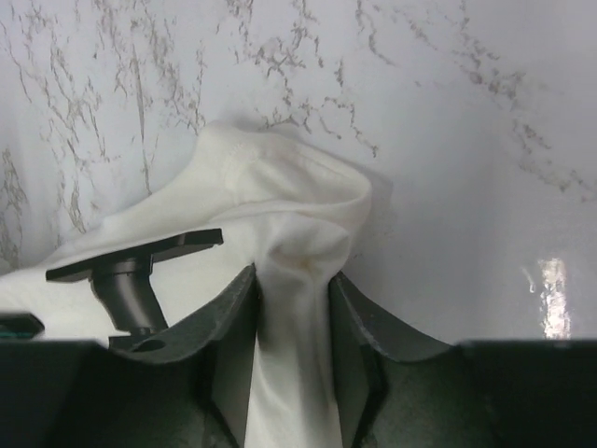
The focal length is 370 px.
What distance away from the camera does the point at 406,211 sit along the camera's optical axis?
0.14m

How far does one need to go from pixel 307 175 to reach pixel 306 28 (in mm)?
61

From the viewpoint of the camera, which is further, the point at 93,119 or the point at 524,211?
the point at 93,119

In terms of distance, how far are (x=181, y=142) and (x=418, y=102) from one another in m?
0.12

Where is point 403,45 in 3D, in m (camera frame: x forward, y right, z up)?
(0.131, 0.039, 0.065)

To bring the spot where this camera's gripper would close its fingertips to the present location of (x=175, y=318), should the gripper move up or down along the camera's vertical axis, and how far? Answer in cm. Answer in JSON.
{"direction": "down", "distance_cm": 2.6}

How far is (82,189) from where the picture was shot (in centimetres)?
23.1

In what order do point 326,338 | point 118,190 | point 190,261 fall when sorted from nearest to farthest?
point 326,338, point 190,261, point 118,190

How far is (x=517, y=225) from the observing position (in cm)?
11.9

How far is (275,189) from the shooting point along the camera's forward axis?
0.15 meters

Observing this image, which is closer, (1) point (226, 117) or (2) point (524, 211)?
(2) point (524, 211)

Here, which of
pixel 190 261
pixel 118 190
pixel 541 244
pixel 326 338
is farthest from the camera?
pixel 118 190

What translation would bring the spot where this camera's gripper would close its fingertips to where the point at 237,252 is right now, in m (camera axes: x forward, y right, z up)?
(0.003, -0.023, 0.009)

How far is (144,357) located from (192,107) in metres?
0.14

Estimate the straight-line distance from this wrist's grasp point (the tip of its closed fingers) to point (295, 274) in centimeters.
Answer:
1.4

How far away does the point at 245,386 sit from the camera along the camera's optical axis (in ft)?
0.37

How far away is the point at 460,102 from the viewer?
0.407 ft

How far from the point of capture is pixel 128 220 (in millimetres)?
200

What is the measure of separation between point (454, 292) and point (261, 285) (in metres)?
0.07

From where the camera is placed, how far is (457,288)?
0.13 metres

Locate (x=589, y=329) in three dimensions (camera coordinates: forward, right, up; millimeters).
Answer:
(113, 91, -32)

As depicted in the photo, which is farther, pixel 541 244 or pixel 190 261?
pixel 190 261

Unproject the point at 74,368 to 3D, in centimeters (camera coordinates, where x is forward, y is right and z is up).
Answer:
(3.4, -2.1, -1.4)

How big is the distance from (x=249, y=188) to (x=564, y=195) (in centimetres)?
11.3

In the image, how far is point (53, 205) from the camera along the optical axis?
0.814 ft

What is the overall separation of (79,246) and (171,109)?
0.347 ft

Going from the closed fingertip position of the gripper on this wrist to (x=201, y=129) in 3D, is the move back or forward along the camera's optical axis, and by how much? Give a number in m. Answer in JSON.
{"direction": "forward", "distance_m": 0.029}
